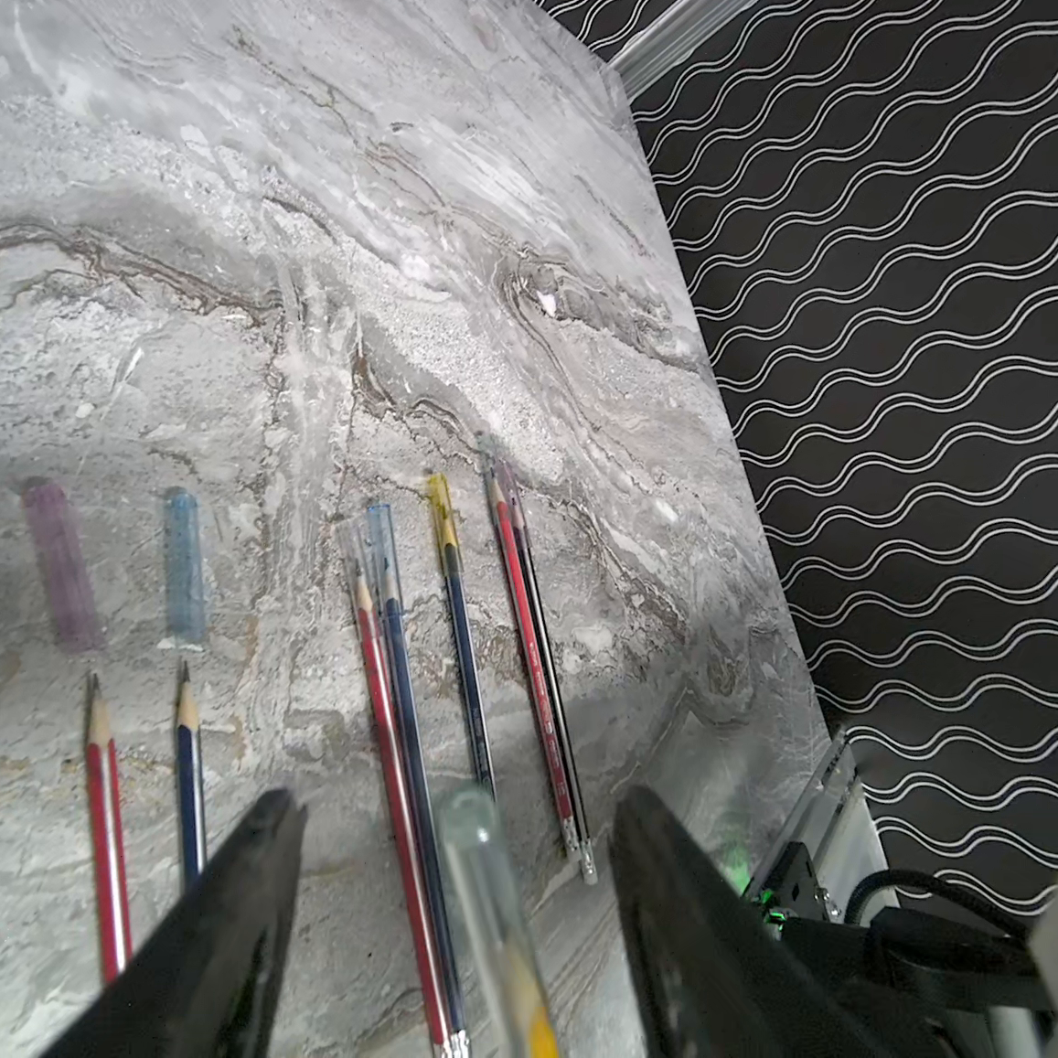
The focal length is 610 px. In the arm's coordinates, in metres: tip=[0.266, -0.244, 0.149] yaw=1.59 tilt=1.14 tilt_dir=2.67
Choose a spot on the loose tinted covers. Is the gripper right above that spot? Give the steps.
Loose tinted covers: pixel (61, 565)
Spot straight below the gripper: (141, 817)
Error right in the image ≈ -0.038 m
Error up in the image ≈ 0.061 m
Image right, in the arm's axes = (cos(yaw), sin(yaw)) = (cos(1.59), sin(1.59)) = (-0.019, 1.000)
Image up, in the arm's axes = (-sin(yaw), cos(yaw)) = (-1.000, -0.019)
Move = error right × image right + error up × image up = -0.038 × (-0.019, 1.000) + 0.061 × (-1.000, -0.019) = (-0.060, -0.039) m
Goal = tip + move = (0.266, -0.244) + (-0.060, -0.039) = (0.206, -0.283) m
Distance to move = √((-0.060)² + (-0.039)²) = 0.072 m
Lined up (within 0.02 m)? 0.072 ≥ 0.02, so no
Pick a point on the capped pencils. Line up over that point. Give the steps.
Capped pencils: pixel (459, 606)
Spot straight below the gripper: (141, 817)
Error right in the image ≈ 0.121 m
Error up in the image ≈ 0.080 m
Image right, in the arm's axes = (cos(yaw), sin(yaw)) = (cos(1.59), sin(1.59)) = (-0.019, 1.000)
Image up, in the arm's axes = (-sin(yaw), cos(yaw)) = (-1.000, -0.019)
Move = error right × image right + error up × image up = 0.121 × (-0.019, 1.000) + 0.080 × (-1.000, -0.019) = (-0.082, 0.119) m
Goal = tip + move = (0.266, -0.244) + (-0.082, 0.119) = (0.184, -0.125) m
Distance to move = √((-0.082)² + 0.119²) = 0.145 m
Lined up already (within 0.02 m)? 0.145 ≥ 0.02, so no
